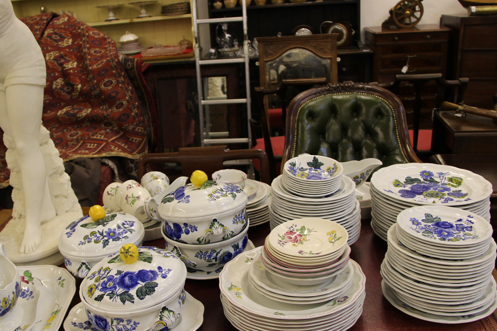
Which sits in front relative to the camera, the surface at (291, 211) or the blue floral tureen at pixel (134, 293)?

the blue floral tureen at pixel (134, 293)

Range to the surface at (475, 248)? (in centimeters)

roughly 114.7 cm

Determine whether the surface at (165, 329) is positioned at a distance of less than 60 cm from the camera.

no

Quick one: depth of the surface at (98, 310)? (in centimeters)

roughly 112.6 cm

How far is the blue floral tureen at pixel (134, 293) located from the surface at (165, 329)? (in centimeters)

roughly 10.7 cm

